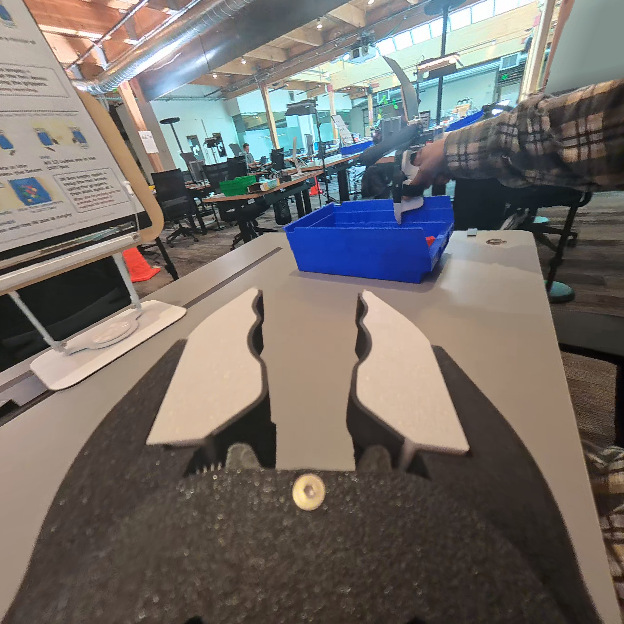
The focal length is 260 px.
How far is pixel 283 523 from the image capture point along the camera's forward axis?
0.149ft

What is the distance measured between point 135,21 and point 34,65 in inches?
238.64

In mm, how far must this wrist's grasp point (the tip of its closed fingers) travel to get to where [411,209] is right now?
516

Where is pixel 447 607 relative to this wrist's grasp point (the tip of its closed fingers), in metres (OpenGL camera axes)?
(0.020, -0.052, 0.106)

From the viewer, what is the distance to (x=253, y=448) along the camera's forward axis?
0.824ft

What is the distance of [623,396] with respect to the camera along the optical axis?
14.80 inches

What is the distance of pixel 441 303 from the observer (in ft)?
1.314

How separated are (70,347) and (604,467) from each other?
0.788 meters

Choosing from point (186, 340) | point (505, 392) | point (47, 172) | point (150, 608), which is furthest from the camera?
point (47, 172)

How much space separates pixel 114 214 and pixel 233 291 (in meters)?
0.236

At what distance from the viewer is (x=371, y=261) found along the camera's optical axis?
479 millimetres

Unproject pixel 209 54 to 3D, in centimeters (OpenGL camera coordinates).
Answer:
(-172.7, 431.9, -439.5)

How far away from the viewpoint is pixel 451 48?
4806 mm

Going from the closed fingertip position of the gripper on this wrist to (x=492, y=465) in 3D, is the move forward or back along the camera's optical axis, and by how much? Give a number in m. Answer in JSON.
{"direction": "back", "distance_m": 0.086}

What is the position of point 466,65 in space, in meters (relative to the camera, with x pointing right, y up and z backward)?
(2.802, 4.465, -4.736)

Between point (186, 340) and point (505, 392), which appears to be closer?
point (186, 340)

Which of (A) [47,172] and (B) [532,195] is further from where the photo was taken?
(B) [532,195]

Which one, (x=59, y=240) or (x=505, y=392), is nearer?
(x=505, y=392)

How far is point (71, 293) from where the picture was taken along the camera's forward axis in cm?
101.3

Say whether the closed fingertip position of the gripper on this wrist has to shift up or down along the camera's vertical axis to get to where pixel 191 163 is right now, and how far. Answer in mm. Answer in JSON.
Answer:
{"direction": "up", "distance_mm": 2385}

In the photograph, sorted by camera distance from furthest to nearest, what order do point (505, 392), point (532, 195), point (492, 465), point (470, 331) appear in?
point (532, 195)
point (470, 331)
point (505, 392)
point (492, 465)

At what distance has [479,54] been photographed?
15.421ft

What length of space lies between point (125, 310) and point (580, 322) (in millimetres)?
821

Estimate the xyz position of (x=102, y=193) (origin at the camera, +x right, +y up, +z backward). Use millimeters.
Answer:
(-332, 188, -414)

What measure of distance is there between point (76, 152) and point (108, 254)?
0.491ft

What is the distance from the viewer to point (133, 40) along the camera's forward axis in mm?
4278

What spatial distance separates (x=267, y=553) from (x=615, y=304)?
209.4 centimetres
